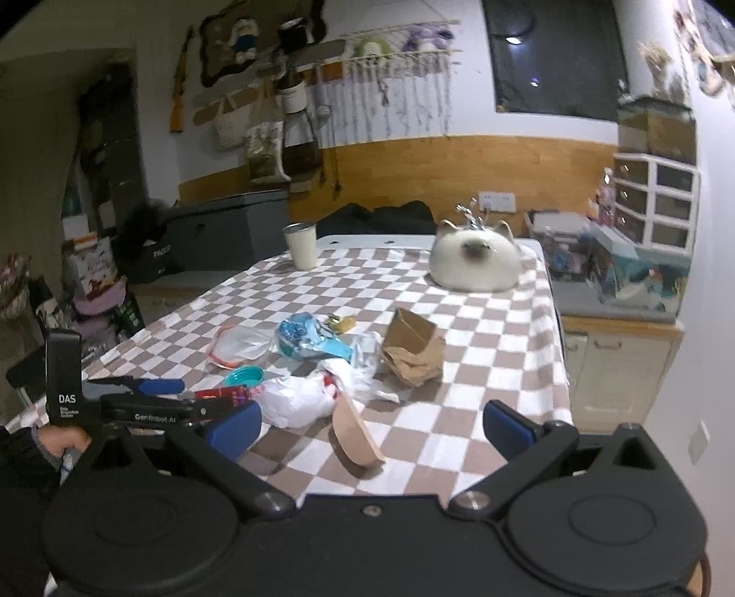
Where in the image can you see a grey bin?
(220,233)

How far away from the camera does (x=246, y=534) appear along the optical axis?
4.5 centimetres

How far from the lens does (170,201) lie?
2.044 metres

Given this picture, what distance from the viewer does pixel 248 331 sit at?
0.438 meters

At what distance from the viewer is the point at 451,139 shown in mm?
1400

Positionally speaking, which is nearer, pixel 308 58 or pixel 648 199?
pixel 648 199

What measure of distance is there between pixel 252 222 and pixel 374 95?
872mm

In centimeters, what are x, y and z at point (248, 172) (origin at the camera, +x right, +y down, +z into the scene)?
(-76.6, -88.3, 183.4)

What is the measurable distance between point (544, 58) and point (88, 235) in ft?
9.627

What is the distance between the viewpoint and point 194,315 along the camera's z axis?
0.633 meters

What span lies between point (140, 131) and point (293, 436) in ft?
8.112

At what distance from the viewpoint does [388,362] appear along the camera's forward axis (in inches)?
14.22

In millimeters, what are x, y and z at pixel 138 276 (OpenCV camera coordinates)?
(-1505, -266, 1784)

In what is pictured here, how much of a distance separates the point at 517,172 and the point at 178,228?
72.40 inches

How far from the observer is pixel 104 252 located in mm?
1734

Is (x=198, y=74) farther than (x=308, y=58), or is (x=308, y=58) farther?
(x=198, y=74)

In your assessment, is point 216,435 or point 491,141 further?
point 491,141

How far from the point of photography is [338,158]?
1626 mm
